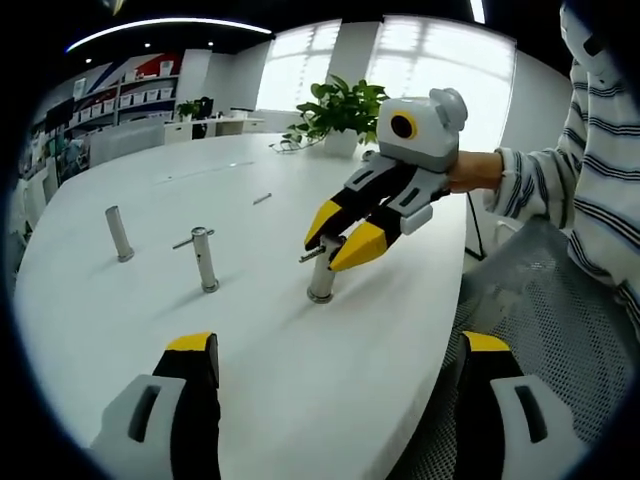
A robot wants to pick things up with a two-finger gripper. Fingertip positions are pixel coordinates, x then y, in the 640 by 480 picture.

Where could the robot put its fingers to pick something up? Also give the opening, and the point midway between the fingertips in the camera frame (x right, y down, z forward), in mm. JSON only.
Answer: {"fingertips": [[167, 270], [228, 254]], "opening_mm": 60, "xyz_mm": [-117, 15, 155]}

